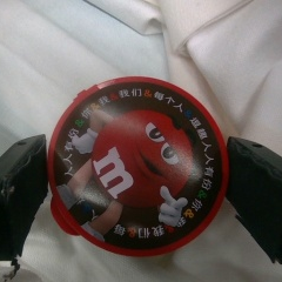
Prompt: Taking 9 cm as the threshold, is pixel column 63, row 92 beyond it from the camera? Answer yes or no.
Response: Yes.

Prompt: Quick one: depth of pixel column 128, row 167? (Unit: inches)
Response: 3.4 in.

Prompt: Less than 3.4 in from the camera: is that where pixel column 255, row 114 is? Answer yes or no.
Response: No.

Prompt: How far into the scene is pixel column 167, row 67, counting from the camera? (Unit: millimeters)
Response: 186 mm.

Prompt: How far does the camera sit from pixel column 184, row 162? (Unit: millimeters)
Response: 90 mm.

